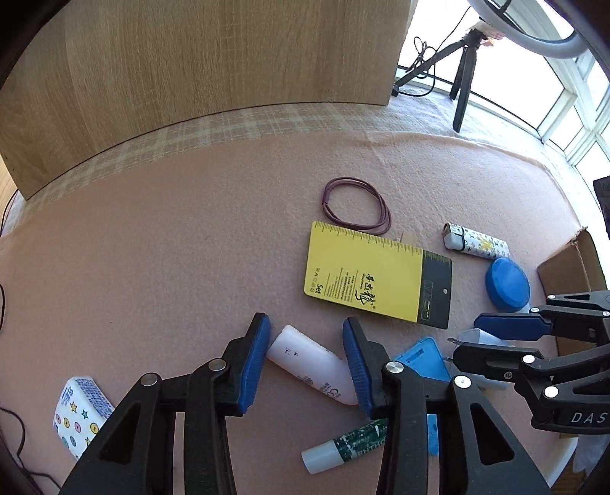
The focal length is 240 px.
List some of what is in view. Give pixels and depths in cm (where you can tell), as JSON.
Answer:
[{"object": "pale pink bottle", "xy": [305, 362], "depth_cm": 10.3}, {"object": "tissue pack", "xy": [77, 415]}]

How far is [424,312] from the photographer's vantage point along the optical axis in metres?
0.115

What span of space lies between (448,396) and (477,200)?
20.9 cm

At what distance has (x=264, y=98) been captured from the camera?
0.206 metres

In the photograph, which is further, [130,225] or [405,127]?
[405,127]

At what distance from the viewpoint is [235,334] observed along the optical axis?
0.116 m

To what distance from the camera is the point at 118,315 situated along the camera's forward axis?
109 mm

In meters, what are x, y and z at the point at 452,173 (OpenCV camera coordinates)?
(0.152, -0.091, 0.199)

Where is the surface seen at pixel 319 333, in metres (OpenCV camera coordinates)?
(0.007, 0.039, 0.121)

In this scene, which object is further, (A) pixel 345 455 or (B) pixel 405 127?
(B) pixel 405 127

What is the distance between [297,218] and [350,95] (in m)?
0.196

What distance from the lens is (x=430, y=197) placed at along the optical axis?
0.578 feet

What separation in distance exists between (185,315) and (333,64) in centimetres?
27.3

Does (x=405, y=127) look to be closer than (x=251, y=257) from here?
No

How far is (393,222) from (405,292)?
0.195ft

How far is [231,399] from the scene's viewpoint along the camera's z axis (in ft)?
0.201

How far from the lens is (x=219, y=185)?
0.158 metres

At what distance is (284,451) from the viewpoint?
9.1 centimetres
